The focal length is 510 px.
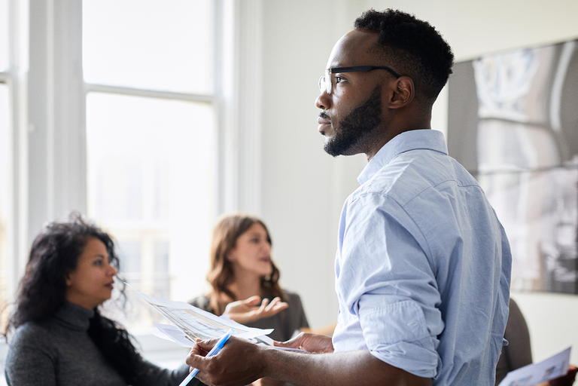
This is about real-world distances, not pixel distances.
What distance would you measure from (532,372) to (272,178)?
1.85 m

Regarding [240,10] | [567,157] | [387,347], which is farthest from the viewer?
[240,10]

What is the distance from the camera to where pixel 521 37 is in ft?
7.96

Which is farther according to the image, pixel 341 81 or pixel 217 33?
pixel 217 33

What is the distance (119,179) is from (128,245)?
1.20 feet

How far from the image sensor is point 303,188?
304 centimetres

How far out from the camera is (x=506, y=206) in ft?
7.95

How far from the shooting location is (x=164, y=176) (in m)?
2.92

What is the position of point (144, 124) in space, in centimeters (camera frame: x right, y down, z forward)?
(-81, -39, 285)

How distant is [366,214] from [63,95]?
7.33ft

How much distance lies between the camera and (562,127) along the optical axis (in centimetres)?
226

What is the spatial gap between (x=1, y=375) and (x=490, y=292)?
7.52 feet

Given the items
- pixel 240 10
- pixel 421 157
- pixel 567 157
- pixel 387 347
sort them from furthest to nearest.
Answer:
pixel 240 10 > pixel 567 157 > pixel 421 157 > pixel 387 347

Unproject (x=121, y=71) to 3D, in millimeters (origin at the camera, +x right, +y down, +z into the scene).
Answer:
(-918, -666, 2770)

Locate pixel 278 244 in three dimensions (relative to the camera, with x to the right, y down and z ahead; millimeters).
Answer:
(-64, 304, 2980)

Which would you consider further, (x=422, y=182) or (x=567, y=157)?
(x=567, y=157)

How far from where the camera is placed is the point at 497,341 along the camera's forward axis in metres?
0.89

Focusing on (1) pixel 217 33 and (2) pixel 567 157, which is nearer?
(2) pixel 567 157

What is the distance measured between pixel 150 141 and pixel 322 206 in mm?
1081

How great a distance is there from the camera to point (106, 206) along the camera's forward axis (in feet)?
8.97

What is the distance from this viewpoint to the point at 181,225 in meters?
2.95

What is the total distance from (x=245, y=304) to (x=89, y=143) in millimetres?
1477

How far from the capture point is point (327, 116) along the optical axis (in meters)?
0.95
